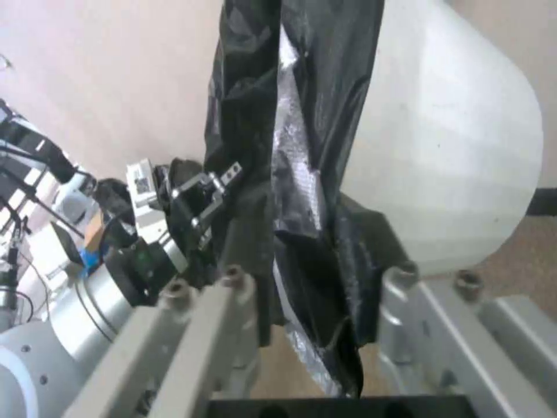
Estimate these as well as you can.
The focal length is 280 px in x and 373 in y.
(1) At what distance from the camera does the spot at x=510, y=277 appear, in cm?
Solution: Its depth is about 55.2 centimetres.
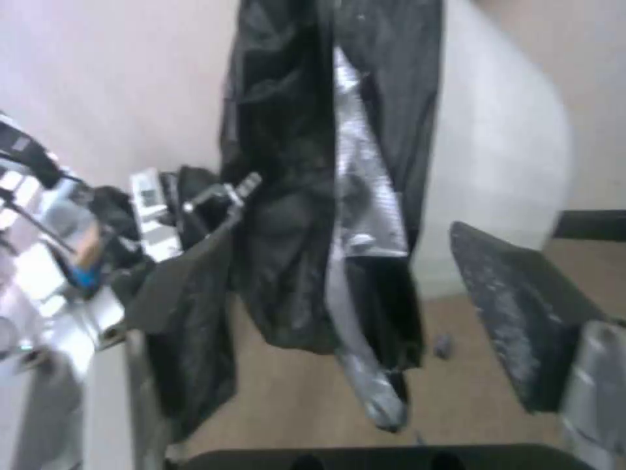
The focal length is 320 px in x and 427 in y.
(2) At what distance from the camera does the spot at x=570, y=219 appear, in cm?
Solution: Its depth is about 57.2 centimetres.
